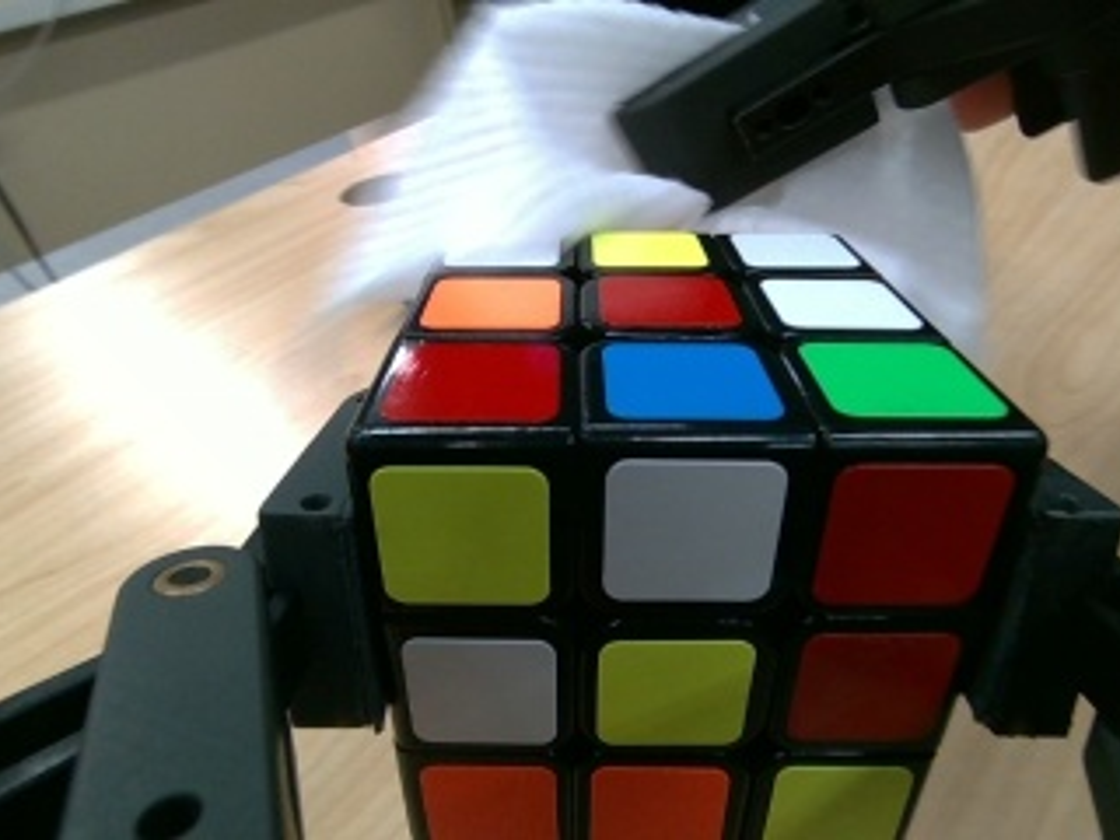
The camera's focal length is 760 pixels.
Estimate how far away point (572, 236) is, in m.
0.120
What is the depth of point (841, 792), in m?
0.082
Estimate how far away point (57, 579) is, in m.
0.243
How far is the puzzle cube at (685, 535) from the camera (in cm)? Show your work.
True size ≈ 6.0 cm
Endpoints: (362, 535), (1020, 535)
Apparent size = 1020 - 362 = 658 px
Depth = focal length · true size / apparent size = 760 · 6.0 / 658 = 6.9 cm
